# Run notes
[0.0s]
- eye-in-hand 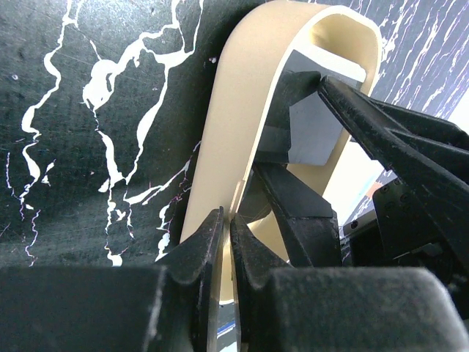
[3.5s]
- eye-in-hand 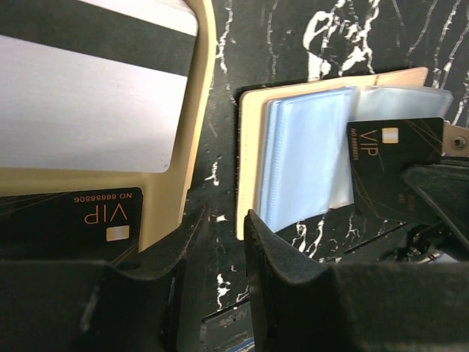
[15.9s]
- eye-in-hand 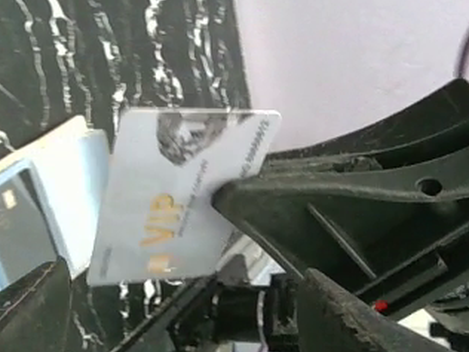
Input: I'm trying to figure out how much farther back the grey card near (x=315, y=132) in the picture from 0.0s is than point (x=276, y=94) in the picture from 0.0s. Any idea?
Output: The grey card near (x=315, y=132) in the picture from 0.0s is farther by 1.4 inches.
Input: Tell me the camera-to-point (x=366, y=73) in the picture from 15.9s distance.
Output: The depth is 31.5 inches.
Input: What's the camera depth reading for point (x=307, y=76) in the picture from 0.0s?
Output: It's roughly 5.6 inches from the lens.
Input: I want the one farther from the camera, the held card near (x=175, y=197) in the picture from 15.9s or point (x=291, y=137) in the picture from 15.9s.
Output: Point (x=291, y=137) in the picture from 15.9s is further.
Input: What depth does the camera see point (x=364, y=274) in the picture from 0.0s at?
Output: About 1.3 inches.
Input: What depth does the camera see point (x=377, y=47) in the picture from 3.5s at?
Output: Roughly 7.2 inches.
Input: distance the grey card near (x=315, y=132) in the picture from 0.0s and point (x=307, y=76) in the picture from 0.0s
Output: 1.7 inches or so.
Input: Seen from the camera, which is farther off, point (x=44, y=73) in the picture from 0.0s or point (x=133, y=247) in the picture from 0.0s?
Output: point (x=133, y=247) in the picture from 0.0s
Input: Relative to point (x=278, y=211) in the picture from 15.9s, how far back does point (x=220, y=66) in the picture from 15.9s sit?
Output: My estimate is 20.4 inches.
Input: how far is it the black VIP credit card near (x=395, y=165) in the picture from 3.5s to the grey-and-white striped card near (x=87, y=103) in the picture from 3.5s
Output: Best guess: 7.2 inches.
